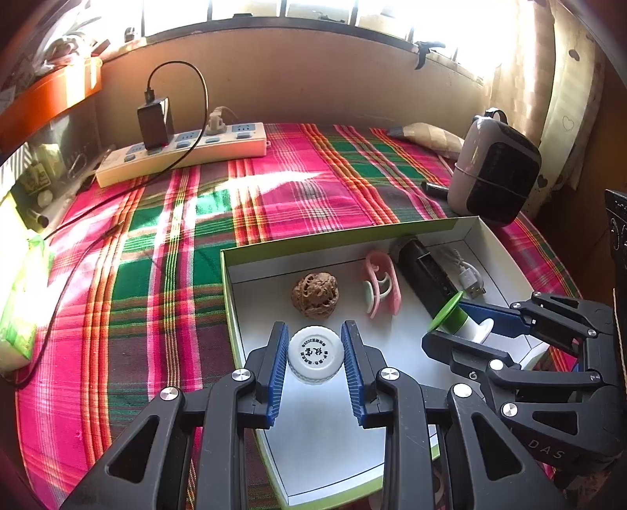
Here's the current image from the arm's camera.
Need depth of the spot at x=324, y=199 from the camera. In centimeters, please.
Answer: Approximately 23.8 cm.
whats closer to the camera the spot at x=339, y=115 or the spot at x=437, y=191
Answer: The spot at x=437, y=191.
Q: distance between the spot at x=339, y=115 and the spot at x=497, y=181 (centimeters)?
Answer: Approximately 36.7 cm.
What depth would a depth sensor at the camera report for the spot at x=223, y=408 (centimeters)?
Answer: Approximately 6.1 cm.
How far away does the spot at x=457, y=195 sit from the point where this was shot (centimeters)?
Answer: Approximately 23.9 cm.
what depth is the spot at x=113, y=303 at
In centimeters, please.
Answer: Approximately 13.9 cm.
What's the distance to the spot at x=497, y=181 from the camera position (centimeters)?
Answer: Approximately 20.3 cm.
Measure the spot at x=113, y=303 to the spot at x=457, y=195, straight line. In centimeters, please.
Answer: Approximately 35.9 cm.
